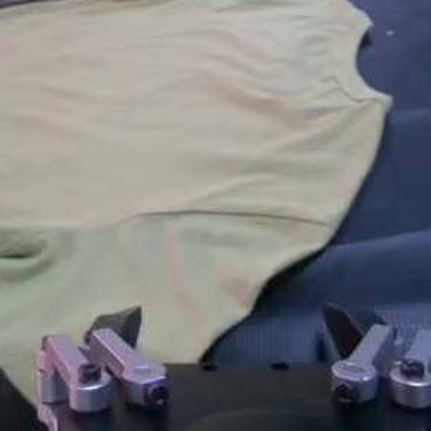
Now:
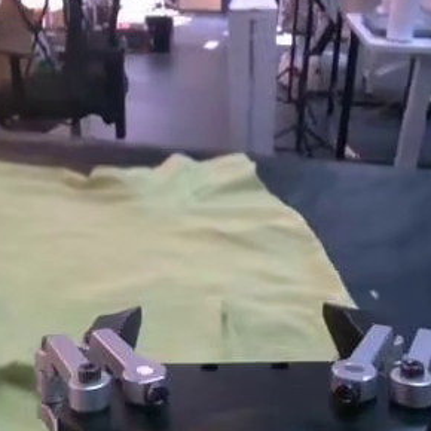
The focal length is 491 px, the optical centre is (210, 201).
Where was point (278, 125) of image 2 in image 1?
out of view
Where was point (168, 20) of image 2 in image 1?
out of view
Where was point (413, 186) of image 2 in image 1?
out of view
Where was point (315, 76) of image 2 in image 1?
out of view
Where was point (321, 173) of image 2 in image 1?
out of view
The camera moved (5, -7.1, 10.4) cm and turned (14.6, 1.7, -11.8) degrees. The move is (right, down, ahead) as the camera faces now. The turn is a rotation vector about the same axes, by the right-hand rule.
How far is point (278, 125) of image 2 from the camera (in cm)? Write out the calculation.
In image 1: out of view, so can't triangulate
Depth: about 308.6 cm
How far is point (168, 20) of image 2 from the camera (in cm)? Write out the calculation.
In image 1: out of view, so can't triangulate
Depth: about 478.4 cm
